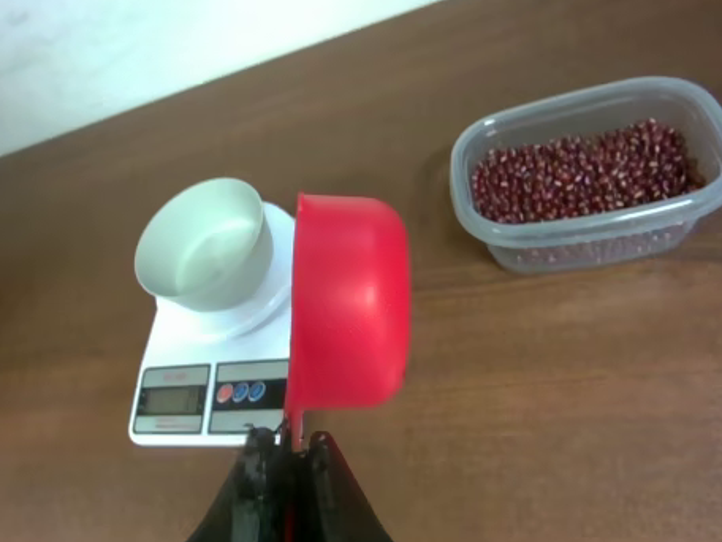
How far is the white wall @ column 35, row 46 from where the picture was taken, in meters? 0.659
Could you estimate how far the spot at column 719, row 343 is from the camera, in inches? 13.2
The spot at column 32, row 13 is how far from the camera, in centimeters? 62.1
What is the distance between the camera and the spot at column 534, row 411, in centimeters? 34.4
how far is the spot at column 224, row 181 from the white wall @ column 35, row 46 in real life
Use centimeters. 46.8
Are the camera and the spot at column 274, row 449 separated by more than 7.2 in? no
